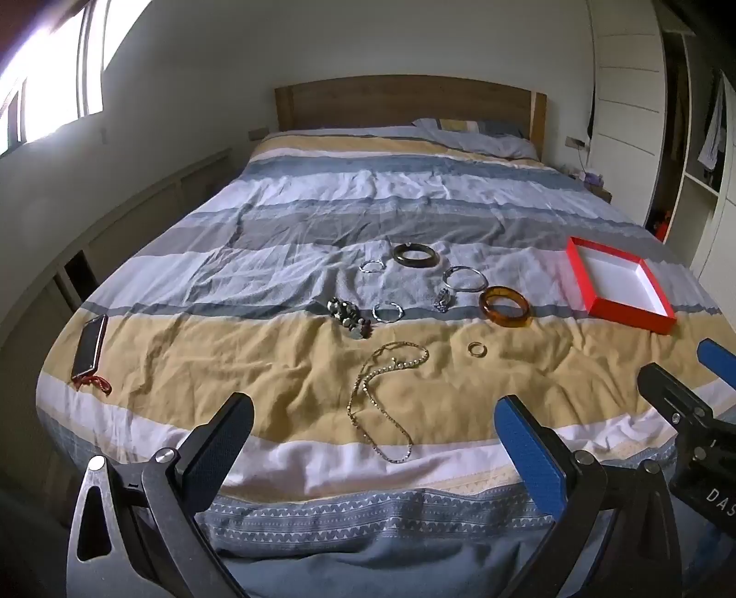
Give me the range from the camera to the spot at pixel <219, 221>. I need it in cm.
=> 65.4 cm
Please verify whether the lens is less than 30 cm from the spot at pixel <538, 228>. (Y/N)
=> N
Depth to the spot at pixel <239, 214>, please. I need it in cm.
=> 66.8 cm
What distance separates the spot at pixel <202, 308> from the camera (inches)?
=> 15.1 in
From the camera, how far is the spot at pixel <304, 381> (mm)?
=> 293 mm
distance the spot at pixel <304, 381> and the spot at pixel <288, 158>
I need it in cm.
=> 127.1 cm
